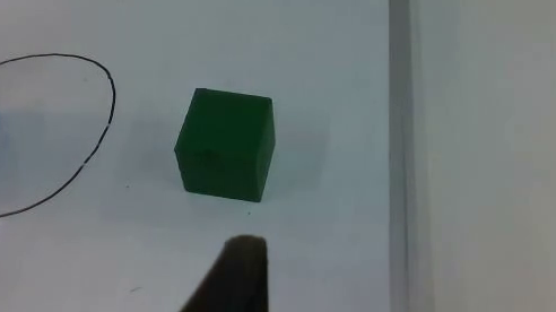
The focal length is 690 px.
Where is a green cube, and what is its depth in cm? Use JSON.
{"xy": [225, 144], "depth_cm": 39.8}
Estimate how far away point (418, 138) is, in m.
0.46
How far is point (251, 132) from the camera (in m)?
0.40
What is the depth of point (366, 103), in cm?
48.2
